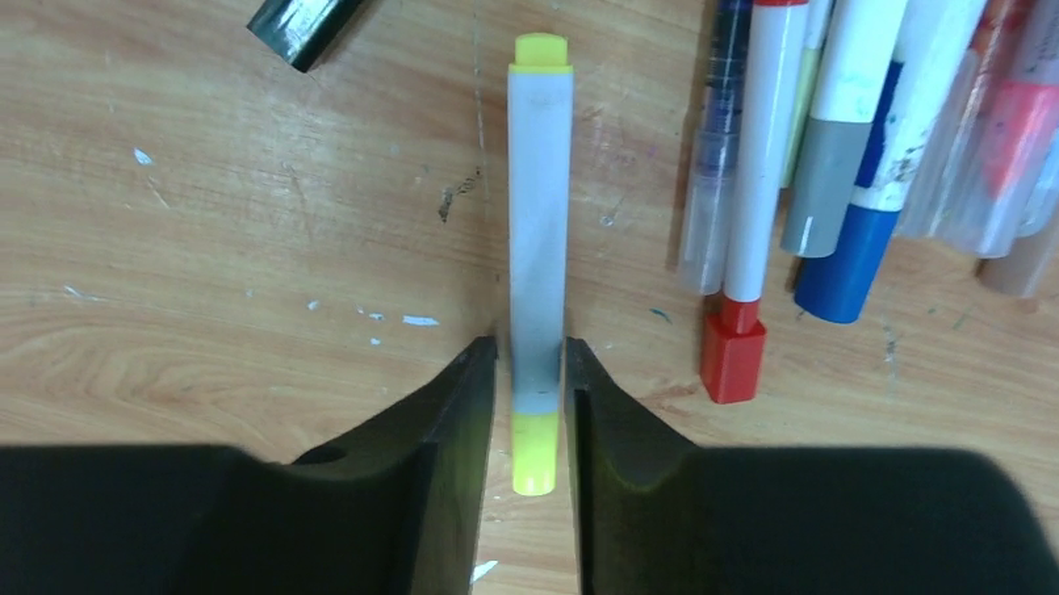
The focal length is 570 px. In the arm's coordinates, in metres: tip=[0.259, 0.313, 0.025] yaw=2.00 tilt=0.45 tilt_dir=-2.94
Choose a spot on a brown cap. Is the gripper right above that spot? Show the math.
Brown cap: pixel (1011, 275)
Spot straight below the gripper: (529, 351)
Gap right in the picture ~ 0.128 m
Gap up in the picture ~ 0.017 m
Picture right, in the arm's axes = (cos(yaw), sin(yaw)) = (cos(2.00), sin(2.00)) = (-0.416, 0.909)
Picture up, in the arm's axes = (-sin(yaw), cos(yaw)) = (-0.909, -0.416)
Move = gap right * picture right + gap up * picture up = 0.128 * (-0.416, 0.909) + 0.017 * (-0.909, -0.416) = (-0.069, 0.109) m
Target = tip + move = (0.259, 0.313) + (-0.069, 0.109) = (0.190, 0.422) m
Distance to move = sqrt((-0.069)**2 + 0.109**2) = 0.129 m
Lined up (within 0.02 m)? 0.129 >= 0.02, so no
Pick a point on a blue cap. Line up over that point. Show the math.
Blue cap: pixel (837, 275)
Spot straight below the gripper: (529, 351)
Gap right in the picture ~ 0.074 m
Gap up in the picture ~ 0.023 m
Picture right, in the arm's axes = (cos(yaw), sin(yaw)) = (cos(2.00), sin(2.00)) = (-0.416, 0.909)
Picture up, in the arm's axes = (-sin(yaw), cos(yaw)) = (-0.909, -0.416)
Move = gap right * picture right + gap up * picture up = 0.074 * (-0.416, 0.909) + 0.023 * (-0.909, -0.416) = (-0.052, 0.058) m
Target = tip + move = (0.259, 0.313) + (-0.052, 0.058) = (0.207, 0.371) m
Distance to move = sqrt((-0.052)**2 + 0.058**2) = 0.078 m
Already lined up (within 0.02 m)? 0.078 >= 0.02, so no
